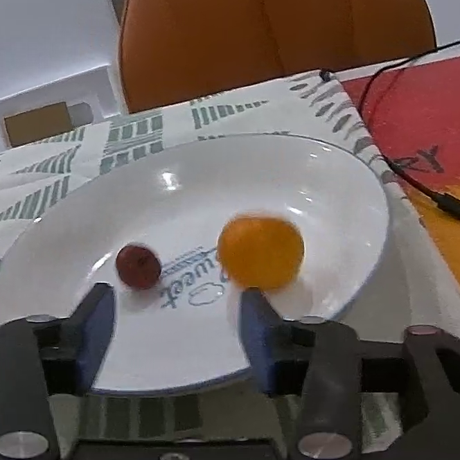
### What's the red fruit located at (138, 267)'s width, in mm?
I'd say 25mm.

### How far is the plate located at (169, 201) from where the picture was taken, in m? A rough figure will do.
That's 0.33m.

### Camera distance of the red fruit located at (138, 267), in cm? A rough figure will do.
It's 27cm away.

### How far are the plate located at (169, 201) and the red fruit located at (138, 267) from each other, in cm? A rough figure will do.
My estimate is 7cm.

